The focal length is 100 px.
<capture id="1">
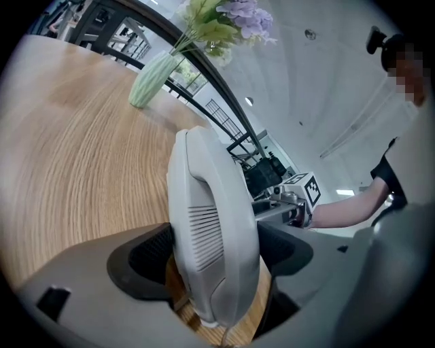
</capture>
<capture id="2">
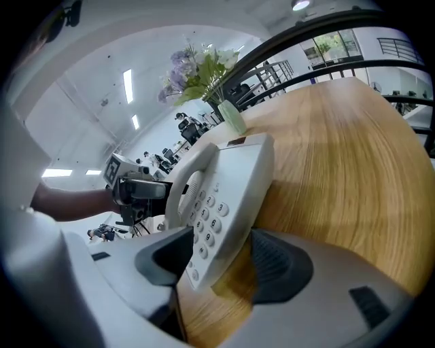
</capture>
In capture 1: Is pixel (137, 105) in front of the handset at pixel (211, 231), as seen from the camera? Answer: No
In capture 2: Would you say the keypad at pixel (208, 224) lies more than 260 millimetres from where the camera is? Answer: No
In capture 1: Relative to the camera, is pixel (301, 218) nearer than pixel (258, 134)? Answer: Yes
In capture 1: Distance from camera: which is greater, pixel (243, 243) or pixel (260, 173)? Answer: pixel (260, 173)
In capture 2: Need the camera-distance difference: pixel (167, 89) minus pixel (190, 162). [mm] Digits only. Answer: 44
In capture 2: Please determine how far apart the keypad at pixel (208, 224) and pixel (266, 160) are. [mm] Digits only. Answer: 100
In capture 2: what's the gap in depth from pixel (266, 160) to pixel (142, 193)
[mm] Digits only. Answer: 42
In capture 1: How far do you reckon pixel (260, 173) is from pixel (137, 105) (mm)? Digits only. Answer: 1935
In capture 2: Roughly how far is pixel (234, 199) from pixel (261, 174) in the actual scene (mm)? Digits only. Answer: 39
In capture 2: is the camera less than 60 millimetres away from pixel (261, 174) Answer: No
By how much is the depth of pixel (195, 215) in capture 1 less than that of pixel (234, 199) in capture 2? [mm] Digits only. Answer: 30
